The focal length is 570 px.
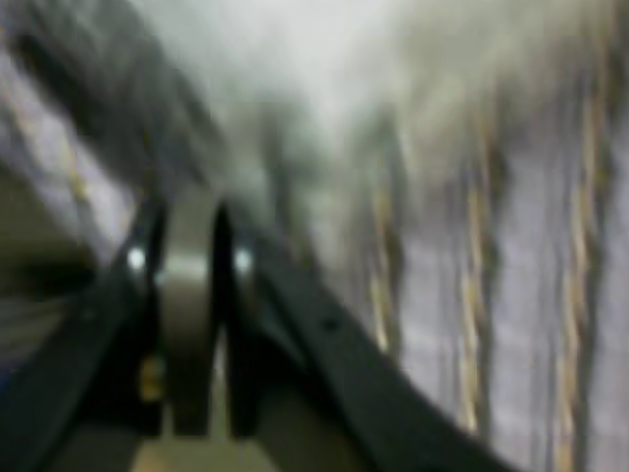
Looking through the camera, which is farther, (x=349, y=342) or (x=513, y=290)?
(x=513, y=290)

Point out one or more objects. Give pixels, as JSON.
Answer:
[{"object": "T-shirt", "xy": [274, 5]}]

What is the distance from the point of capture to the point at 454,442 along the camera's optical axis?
0.210 ft

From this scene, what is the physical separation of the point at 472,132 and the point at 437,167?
0.045 ft

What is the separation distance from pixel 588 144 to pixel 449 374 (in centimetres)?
7.8

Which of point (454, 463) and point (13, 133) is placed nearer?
point (454, 463)

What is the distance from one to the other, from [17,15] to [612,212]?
21.2 centimetres

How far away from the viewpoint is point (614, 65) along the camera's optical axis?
18.2cm

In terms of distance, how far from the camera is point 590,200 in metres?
0.182

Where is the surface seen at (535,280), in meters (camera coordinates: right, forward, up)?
(0.064, 0.183, -0.014)

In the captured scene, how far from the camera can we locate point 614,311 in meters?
0.182

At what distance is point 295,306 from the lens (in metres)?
0.086

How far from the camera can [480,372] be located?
184 millimetres

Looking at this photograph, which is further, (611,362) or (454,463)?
(611,362)

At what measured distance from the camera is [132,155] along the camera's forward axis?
0.197 m

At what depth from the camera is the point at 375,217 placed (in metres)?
0.185

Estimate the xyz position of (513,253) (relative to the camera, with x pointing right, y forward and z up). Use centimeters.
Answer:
(5.8, 18.3, -0.6)

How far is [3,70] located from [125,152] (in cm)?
6.2
